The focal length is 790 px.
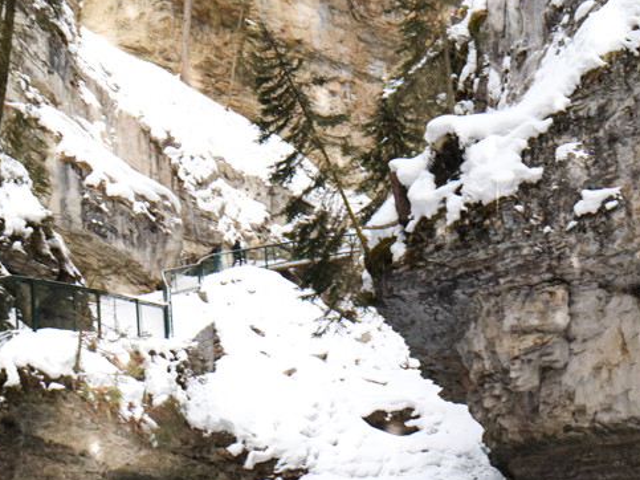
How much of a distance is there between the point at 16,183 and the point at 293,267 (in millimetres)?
11367

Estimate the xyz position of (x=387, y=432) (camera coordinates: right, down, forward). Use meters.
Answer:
(1.73, 4.86, 19.81)

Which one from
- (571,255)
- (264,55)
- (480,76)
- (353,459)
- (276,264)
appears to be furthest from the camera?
(276,264)

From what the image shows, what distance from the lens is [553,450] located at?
12.0 metres

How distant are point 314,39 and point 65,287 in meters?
26.7

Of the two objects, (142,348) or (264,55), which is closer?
(142,348)

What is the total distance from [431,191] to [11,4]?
397 inches

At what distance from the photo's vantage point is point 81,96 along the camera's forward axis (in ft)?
85.0

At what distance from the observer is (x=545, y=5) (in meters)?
12.4

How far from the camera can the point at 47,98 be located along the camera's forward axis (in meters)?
23.5

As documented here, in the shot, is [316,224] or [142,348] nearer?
[142,348]

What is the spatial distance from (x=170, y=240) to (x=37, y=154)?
5929 mm

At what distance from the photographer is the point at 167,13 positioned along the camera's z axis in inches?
1428

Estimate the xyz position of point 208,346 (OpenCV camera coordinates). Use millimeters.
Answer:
(-2599, 2580, 19677)

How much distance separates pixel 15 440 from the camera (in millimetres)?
12001

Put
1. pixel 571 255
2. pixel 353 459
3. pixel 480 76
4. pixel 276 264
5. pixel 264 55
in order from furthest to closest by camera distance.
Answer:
1. pixel 276 264
2. pixel 264 55
3. pixel 353 459
4. pixel 480 76
5. pixel 571 255

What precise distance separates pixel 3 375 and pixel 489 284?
701cm

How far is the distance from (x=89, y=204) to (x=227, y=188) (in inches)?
322

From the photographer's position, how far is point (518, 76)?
13107 millimetres

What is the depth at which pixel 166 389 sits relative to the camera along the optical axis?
15653mm

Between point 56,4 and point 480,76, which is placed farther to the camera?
point 56,4

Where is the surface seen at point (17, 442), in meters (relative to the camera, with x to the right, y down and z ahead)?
(-4.22, 2.89, 12.05)

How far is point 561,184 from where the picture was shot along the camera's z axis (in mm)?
10413
